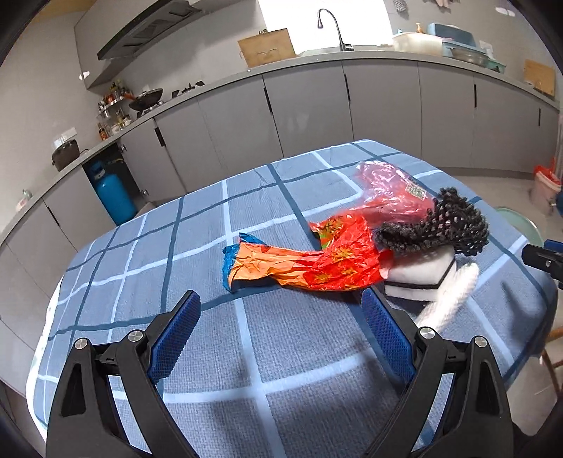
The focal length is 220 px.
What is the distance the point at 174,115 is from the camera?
116.1 cm

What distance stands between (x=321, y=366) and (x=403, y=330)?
0.109 m

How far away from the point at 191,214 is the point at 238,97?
3.215 feet

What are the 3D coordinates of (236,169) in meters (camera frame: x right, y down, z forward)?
(-0.282, -0.406, 1.389)

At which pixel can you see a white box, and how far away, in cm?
(418,275), 14.1 cm

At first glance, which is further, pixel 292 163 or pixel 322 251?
pixel 292 163

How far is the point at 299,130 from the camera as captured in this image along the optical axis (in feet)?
3.737

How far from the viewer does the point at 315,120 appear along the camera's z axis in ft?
3.546

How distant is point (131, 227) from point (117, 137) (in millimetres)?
1473

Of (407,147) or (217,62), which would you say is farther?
(217,62)

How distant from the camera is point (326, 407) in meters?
0.121

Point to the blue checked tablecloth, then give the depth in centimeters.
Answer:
(197, 242), 32.1 centimeters

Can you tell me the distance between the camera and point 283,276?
0.217 m

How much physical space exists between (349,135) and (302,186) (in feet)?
3.074

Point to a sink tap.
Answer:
(342, 45)

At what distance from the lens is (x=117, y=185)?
1.417 meters

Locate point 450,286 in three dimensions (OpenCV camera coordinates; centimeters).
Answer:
(13.5, 4.3, 12.7)

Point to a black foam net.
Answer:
(443, 229)

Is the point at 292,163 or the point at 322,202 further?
the point at 292,163

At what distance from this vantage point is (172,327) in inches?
3.00

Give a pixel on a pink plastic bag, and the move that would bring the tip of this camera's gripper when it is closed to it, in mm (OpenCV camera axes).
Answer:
(391, 192), offset (114, -74, 67)

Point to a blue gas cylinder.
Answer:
(114, 194)

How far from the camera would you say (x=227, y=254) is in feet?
0.772
